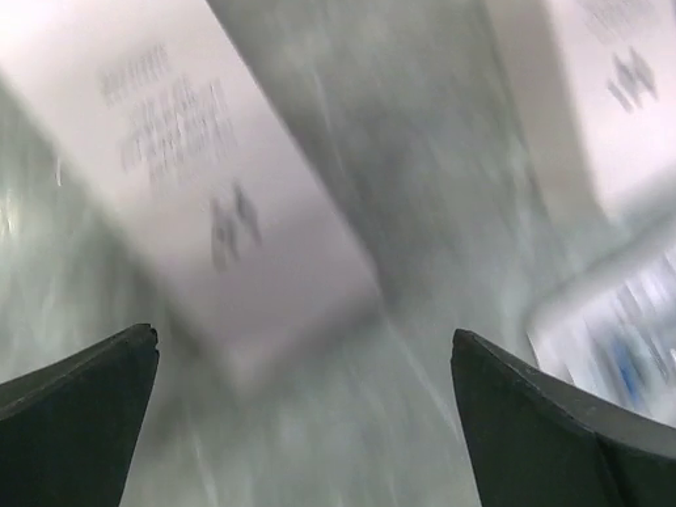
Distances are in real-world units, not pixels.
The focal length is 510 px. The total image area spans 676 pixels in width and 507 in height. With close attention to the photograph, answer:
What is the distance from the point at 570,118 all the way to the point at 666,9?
0.160ft

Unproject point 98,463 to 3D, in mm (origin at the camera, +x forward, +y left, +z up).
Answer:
(109, 53, -46)

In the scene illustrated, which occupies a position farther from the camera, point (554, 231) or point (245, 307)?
point (554, 231)

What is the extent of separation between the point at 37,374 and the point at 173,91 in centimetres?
7.8

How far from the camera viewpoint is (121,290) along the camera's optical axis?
0.165m

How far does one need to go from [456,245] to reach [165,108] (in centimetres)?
12.2

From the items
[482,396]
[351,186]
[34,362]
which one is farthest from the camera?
[351,186]

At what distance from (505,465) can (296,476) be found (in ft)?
0.362

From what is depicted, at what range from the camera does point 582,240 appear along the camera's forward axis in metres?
0.229

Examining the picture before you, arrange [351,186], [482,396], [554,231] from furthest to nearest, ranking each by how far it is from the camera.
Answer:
1. [554,231]
2. [351,186]
3. [482,396]

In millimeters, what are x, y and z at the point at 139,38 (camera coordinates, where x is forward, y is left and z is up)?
(132, 51, 55)

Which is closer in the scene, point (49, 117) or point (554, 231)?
point (49, 117)

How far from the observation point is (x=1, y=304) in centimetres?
15.3

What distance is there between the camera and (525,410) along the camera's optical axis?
0.308ft

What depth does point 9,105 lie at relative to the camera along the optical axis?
5.91 inches

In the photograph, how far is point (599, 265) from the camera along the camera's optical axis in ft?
0.767

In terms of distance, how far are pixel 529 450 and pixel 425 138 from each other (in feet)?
0.434

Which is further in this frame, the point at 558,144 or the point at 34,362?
the point at 558,144

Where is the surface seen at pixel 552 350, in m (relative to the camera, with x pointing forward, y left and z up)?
(0.229, -0.096, -0.043)

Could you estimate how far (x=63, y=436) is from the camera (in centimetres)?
9.4

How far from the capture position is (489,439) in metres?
0.114

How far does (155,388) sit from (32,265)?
56 millimetres

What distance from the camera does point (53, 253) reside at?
0.157 metres
